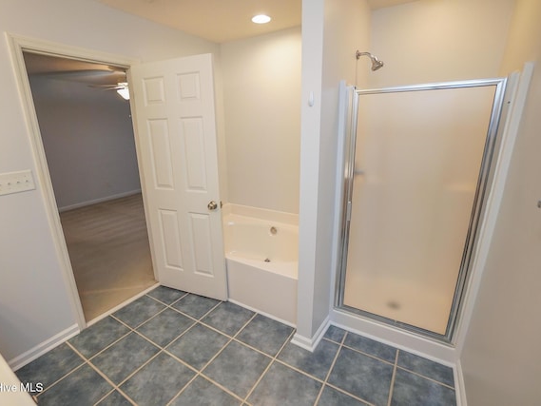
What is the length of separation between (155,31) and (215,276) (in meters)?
2.09

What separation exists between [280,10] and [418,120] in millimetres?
1310

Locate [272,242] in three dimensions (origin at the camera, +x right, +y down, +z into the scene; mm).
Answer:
(15, 424, 2792)

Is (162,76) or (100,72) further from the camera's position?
(100,72)

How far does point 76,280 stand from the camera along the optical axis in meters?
2.57

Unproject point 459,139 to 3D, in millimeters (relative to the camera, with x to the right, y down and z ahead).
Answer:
(1091, -368, 1567)

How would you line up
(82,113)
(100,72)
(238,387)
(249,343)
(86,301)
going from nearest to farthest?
1. (238,387)
2. (249,343)
3. (86,301)
4. (100,72)
5. (82,113)

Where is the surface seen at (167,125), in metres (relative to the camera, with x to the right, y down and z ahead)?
(-0.80, -0.61, 2.02)

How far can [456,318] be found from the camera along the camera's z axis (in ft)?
5.33

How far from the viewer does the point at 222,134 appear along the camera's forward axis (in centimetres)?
293

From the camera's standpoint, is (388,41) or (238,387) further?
(388,41)

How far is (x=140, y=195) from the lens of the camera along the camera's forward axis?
596 cm

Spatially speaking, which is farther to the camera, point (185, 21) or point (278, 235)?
point (278, 235)

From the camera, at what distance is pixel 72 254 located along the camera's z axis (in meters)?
3.14

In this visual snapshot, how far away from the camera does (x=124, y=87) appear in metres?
2.68

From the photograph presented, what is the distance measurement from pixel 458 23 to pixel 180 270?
114 inches

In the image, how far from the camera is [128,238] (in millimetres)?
3594

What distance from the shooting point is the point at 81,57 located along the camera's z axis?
1687 mm

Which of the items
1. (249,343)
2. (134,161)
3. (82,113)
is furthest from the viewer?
(134,161)

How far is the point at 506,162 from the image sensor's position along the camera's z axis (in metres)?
1.31

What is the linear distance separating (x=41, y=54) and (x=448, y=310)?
298 centimetres

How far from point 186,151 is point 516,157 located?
1.93m

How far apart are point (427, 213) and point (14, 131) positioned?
2561 millimetres
